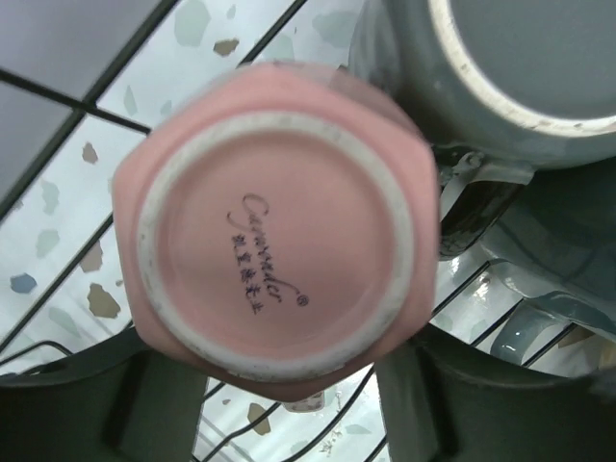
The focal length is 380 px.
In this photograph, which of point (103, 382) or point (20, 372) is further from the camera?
point (20, 372)

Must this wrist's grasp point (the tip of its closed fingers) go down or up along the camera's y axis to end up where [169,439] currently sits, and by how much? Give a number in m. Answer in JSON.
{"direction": "down", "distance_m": 0.029}

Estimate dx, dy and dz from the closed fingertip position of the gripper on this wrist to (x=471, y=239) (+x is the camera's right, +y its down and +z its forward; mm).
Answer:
(56, -23, -35)

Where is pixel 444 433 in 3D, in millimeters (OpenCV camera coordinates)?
(25, 38, 70)

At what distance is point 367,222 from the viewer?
0.063 m

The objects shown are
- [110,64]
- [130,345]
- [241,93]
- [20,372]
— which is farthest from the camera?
[20,372]

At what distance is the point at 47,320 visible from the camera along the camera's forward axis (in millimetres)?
218

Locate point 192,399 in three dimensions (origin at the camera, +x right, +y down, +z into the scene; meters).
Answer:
(-0.037, 0.051, 0.114)

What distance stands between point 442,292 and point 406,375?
0.115m

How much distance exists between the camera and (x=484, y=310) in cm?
20.1

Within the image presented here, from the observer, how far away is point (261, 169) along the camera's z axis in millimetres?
62

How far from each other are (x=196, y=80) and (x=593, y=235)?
0.185 metres

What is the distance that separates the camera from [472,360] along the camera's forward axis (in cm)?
7.9

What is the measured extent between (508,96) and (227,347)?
0.257 feet

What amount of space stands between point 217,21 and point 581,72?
0.171m

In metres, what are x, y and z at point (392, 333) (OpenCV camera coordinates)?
(0.014, 0.018, 0.067)

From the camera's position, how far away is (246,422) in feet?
0.718

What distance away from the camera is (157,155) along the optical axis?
6.2 cm

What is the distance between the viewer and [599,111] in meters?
0.081

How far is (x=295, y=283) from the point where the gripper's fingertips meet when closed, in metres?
0.084

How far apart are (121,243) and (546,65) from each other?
0.094 metres

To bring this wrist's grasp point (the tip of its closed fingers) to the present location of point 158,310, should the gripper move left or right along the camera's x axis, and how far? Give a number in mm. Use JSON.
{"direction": "left", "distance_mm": 19}

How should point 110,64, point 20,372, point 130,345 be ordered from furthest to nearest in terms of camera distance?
point 20,372 → point 110,64 → point 130,345

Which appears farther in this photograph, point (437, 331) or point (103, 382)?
point (437, 331)

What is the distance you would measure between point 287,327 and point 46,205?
0.206 meters

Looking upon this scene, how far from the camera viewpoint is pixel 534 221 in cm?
12.5

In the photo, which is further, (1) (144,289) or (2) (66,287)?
(2) (66,287)
